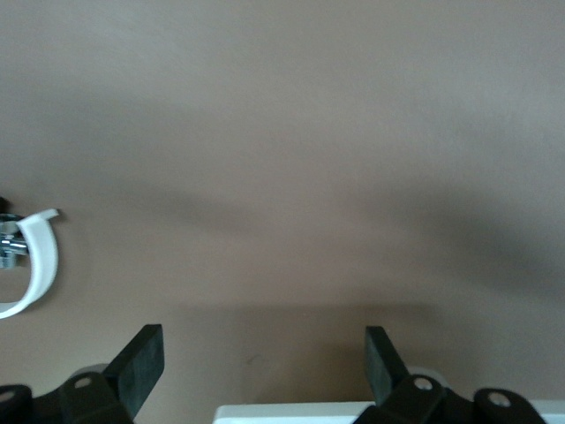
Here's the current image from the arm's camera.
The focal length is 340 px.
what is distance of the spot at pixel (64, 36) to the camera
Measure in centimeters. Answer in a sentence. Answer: The camera sees the spot at pixel (64, 36) at a depth of 31.4 cm.
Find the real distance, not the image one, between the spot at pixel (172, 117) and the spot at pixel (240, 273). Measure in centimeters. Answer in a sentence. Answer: Taking depth into account, the spot at pixel (172, 117) and the spot at pixel (240, 273) are 17.3 cm apart.
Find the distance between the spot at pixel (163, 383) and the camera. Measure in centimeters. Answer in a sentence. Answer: From the viewpoint of this photo, the spot at pixel (163, 383) is 41.5 cm away.
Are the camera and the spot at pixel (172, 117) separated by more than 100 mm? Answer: Yep
